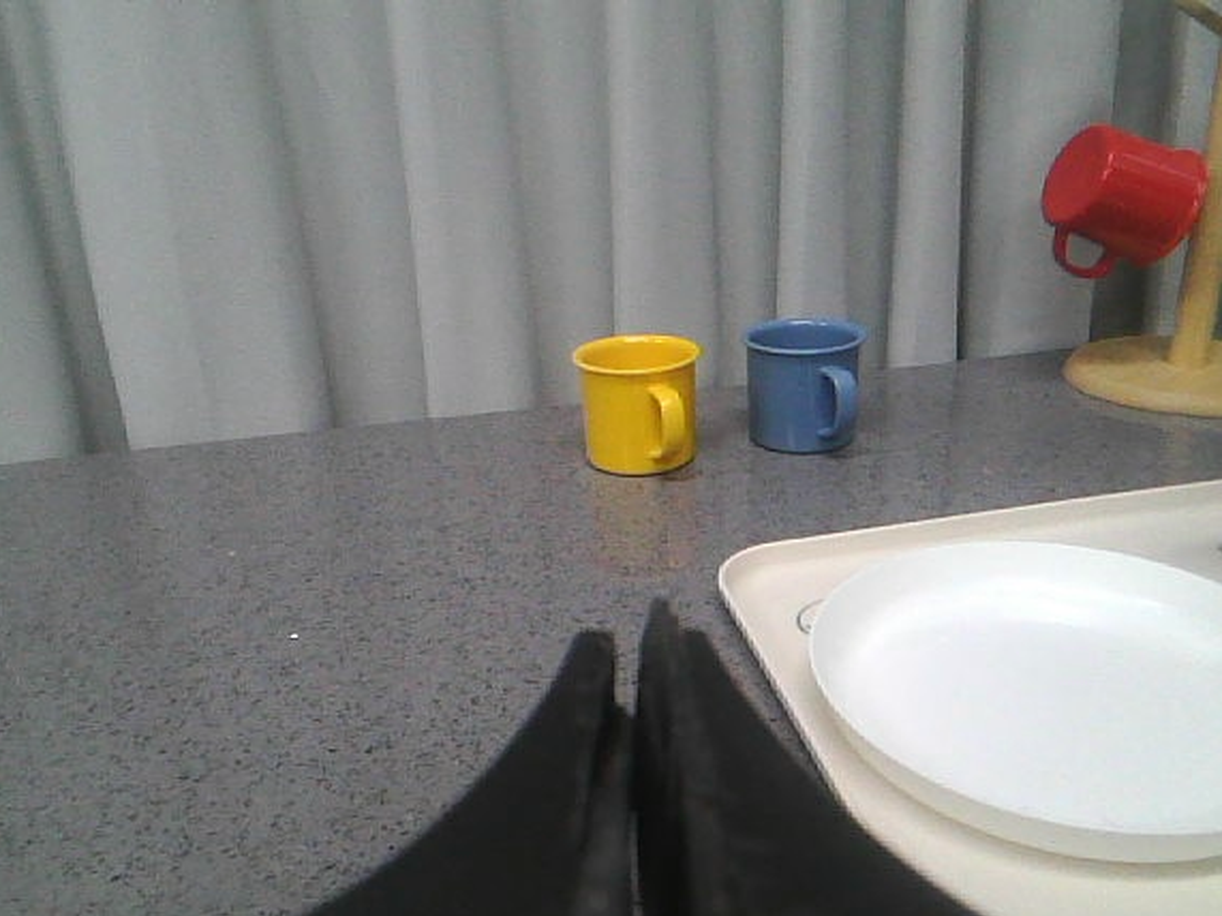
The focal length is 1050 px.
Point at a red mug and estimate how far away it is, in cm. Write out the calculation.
Location: (1122, 191)
Edges: (1044, 185), (1188, 228)
Apparent size = sqrt((1188 - 1044)^2 + (228 - 185)^2) = 150 px
Physical size: about 9.8 cm
Depth = focal length * physical size / apparent size = 1050 * 9.8 / 150 = 68.6 cm
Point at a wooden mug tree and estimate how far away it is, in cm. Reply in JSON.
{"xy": [1193, 373], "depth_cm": 72.6}
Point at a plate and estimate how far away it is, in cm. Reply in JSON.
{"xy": [1098, 705], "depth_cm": 39.5}
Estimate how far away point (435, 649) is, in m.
0.458
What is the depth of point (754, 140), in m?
0.741
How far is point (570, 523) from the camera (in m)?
0.576
